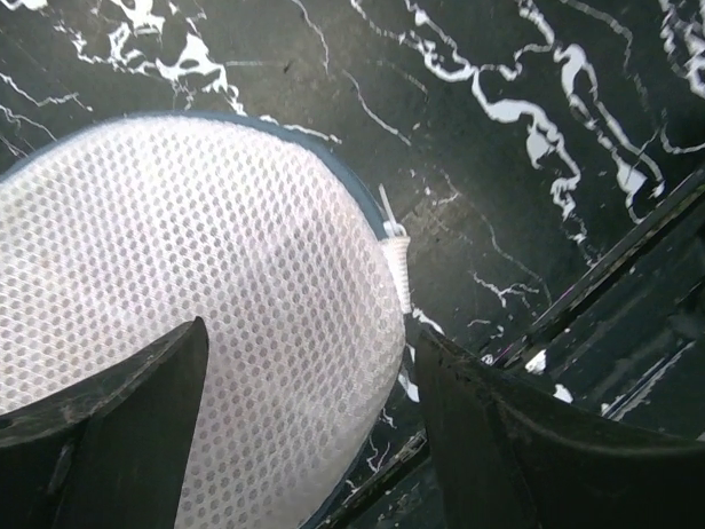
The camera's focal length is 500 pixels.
Estimate the camera's range to the spot at x=505, y=310. (Unit: centimeters)
29.9

what depth is the spot at x=160, y=228 at
(Unit: centimeters)
16.0

Looking at this photo, what's the depth of the spot at x=464, y=505 in centimeters?
9.7

How far does the camera sit from the spot at x=399, y=93 in centimeters?
27.3

Taking 40 centimetres as the threshold, is the spot at x=61, y=363 beyond it from the camera? Return a boolean.
False

how far the spot at x=131, y=152 from the spot at x=61, y=363
(Unit: centimeters)
7.3

How far is the spot at x=163, y=194 from me, looking through this camera in centimeters?
16.0

